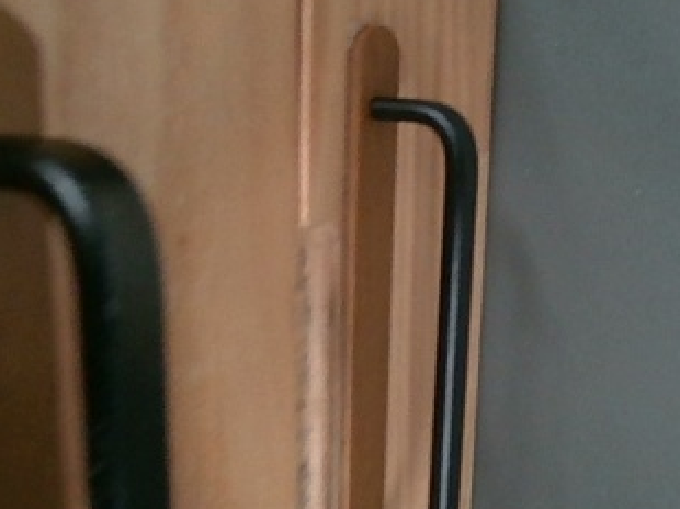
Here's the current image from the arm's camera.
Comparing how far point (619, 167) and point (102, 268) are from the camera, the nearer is point (102, 268).
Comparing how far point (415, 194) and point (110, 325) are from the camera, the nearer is point (110, 325).
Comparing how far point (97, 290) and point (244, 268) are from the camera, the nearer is point (97, 290).
